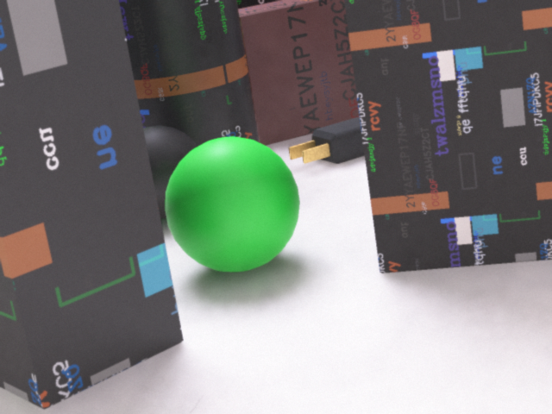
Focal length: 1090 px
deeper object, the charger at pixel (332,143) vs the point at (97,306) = the charger at pixel (332,143)
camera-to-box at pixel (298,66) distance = 60.7 cm
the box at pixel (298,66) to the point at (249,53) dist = 3.1 cm
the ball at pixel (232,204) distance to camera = 39.5 cm
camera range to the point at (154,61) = 52.3 cm
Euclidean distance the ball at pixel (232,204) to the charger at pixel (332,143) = 16.0 cm
